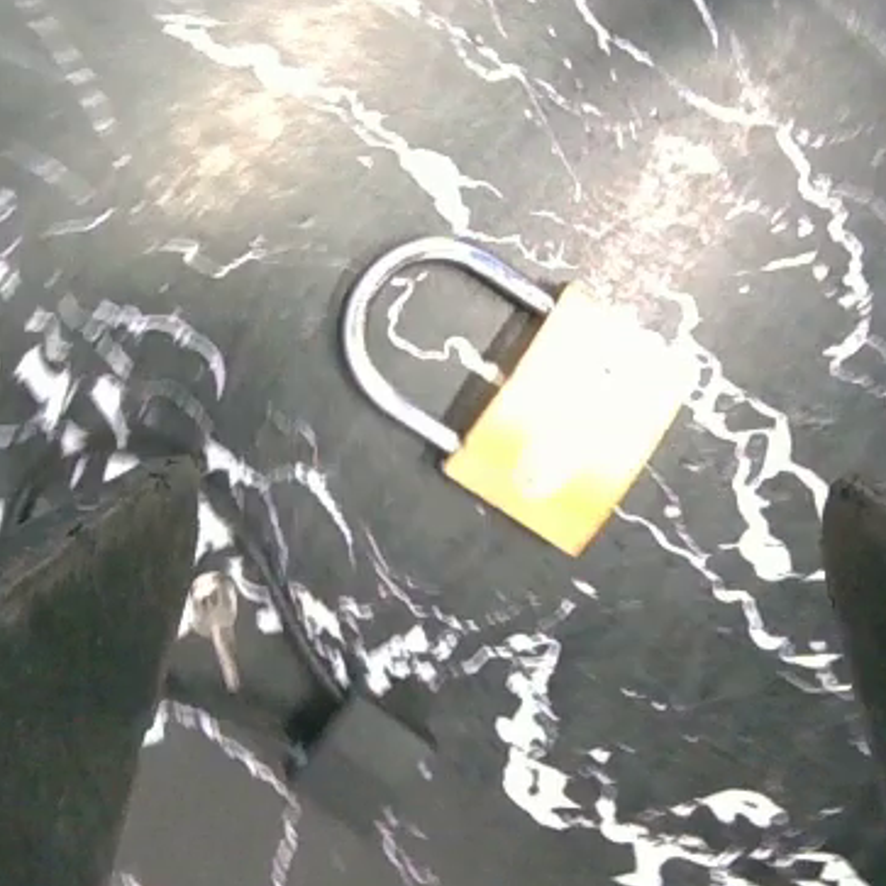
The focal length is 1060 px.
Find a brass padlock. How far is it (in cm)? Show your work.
Position in the image: (560, 443)
Opposite edges: (362, 277), (642, 464)
Size in the image = √((642 − 362)² + (464 − 277)²) = 337 px
Actual size ≈ 10.0 cm
Distance = focal length × actual size / size in the image = 1060 × 10.0 / 337 = 31.5 cm
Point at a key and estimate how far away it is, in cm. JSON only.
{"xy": [216, 596], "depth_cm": 30.1}
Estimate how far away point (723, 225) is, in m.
0.335
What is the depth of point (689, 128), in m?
0.328
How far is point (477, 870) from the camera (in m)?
0.335
